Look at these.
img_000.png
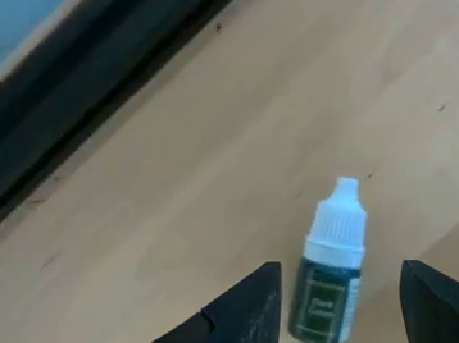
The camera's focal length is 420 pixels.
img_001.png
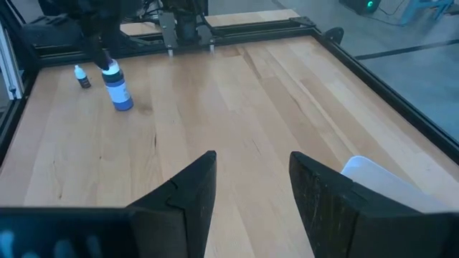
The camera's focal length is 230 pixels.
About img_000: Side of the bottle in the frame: right.
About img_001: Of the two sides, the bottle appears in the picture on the left.
